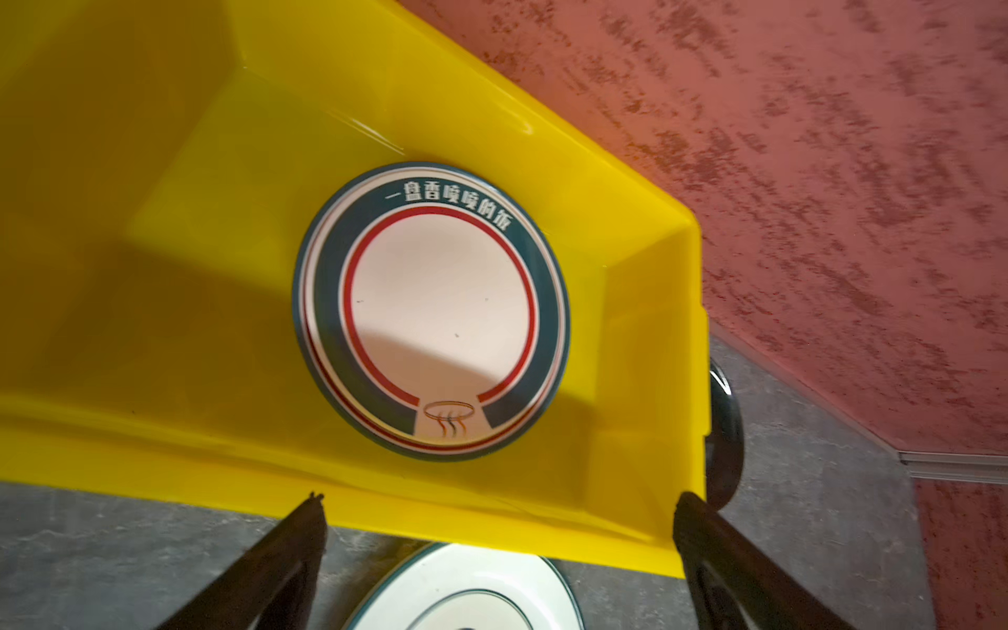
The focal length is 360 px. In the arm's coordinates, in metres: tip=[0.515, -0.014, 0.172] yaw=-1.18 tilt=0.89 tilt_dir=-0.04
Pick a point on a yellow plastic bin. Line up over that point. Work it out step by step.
Yellow plastic bin: at (190, 119)
Going straight down, the gripper lands at: (384, 472)
Offset right in the image ~ -0.135 m
Offset up in the image ~ 0.191 m
Image right, in the arm's axes = (cos(yaw), sin(yaw)) = (cos(-1.18), sin(-1.18)) = (0.381, -0.925)
Image up, in the arm's axes = (-sin(yaw), cos(yaw)) = (0.925, 0.381)
Move = offset right * image right + offset up * image up = -0.135 * (0.381, -0.925) + 0.191 * (0.925, 0.381) = (0.125, 0.198) m
Target = tip + move = (0.515, -0.014) + (0.125, 0.198) = (0.640, 0.184) m
Length of the move = sqrt(0.125**2 + 0.198**2) = 0.234 m
Lined up to begin with (within 0.02 m)? 0.234 >= 0.02, so no
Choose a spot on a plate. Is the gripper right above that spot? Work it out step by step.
Plate: at (432, 311)
Going straight down, the gripper lands at: (384, 472)
Offset right in the image ~ 0.020 m
Offset up in the image ~ 0.099 m
Image right, in the arm's axes = (cos(yaw), sin(yaw)) = (cos(-1.18), sin(-1.18)) = (0.381, -0.925)
Image up, in the arm's axes = (-sin(yaw), cos(yaw)) = (0.925, 0.381)
Move = offset right * image right + offset up * image up = 0.020 * (0.381, -0.925) + 0.099 * (0.925, 0.381) = (0.099, 0.019) m
Target = tip + move = (0.515, -0.014) + (0.099, 0.019) = (0.614, 0.005) m
Length of the move = sqrt(0.099**2 + 0.019**2) = 0.101 m
Lined up (within 0.02 m)? 0.101 >= 0.02, so no
